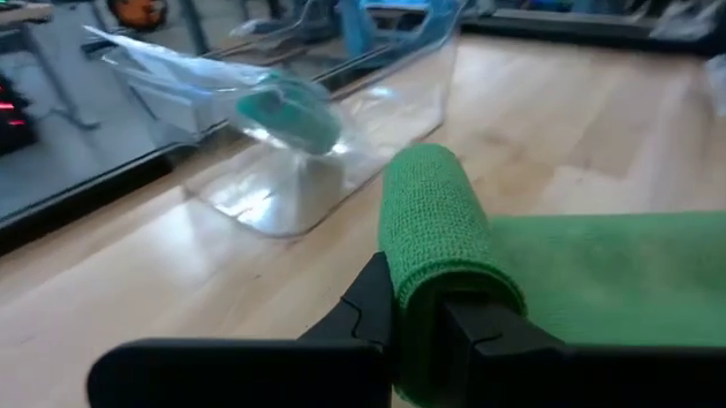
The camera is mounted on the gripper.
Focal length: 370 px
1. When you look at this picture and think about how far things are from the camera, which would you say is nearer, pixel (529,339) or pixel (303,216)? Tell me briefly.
pixel (529,339)
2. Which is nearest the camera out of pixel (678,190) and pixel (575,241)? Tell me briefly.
Pixel (575,241), by the look of it.
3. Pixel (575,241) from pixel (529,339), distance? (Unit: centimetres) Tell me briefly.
About 19.1 cm apart.
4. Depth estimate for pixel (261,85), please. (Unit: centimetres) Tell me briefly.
20.7 cm from the camera.
